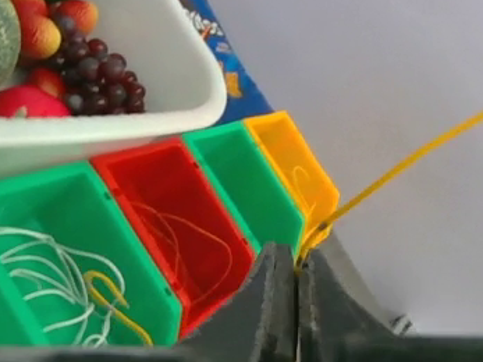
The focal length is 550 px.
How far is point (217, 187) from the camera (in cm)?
54.0
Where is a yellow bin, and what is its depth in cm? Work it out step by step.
Pixel: (274, 132)
Endpoints: (271, 115), (322, 220)
Span in the image = √((322 - 271)² + (220 - 115)²) = 117 px
True span ≈ 15.7 cm
Depth = focal length × true span / span in the image = 550 × 15.7 / 117 = 73.8 cm
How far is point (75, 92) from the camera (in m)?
0.501
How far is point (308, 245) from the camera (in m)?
0.689
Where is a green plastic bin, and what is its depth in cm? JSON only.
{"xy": [64, 202], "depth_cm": 43.1}
